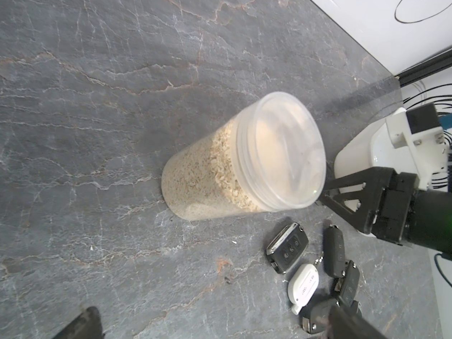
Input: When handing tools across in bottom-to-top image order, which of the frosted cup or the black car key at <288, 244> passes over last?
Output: the frosted cup
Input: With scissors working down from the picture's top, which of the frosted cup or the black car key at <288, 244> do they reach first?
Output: the frosted cup
